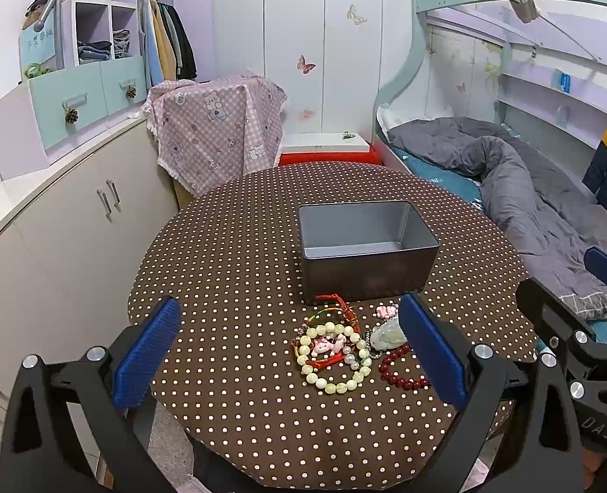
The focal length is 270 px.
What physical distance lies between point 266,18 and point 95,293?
1746mm

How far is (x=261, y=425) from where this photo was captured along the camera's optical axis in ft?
0.60

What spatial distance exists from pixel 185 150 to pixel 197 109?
0.20m

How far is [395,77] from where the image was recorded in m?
1.52

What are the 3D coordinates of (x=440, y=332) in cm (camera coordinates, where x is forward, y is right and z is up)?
(8.0, 4.6, -3.0)

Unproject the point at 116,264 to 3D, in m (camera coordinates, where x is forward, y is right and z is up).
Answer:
(0.788, -0.649, -0.080)

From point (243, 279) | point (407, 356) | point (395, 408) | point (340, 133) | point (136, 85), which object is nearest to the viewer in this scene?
point (395, 408)

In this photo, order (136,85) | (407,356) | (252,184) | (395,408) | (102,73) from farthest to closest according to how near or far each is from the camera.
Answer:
(136,85), (102,73), (252,184), (407,356), (395,408)

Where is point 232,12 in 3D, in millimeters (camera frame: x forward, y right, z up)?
(1188, -433, 1460)

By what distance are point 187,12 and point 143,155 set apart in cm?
106.2

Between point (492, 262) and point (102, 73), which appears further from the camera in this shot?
point (102, 73)

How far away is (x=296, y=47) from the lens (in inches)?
54.71

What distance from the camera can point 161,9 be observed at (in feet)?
2.76

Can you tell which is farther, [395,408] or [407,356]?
[407,356]

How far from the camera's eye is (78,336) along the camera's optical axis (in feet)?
1.83

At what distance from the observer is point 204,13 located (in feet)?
3.66

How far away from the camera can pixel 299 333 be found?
25.6 cm

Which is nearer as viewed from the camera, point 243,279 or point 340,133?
point 243,279

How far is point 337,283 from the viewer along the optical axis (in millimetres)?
265

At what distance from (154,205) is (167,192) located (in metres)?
0.15

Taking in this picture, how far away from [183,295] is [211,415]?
0.15 meters

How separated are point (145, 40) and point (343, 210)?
4.397 ft

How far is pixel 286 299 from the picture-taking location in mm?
291
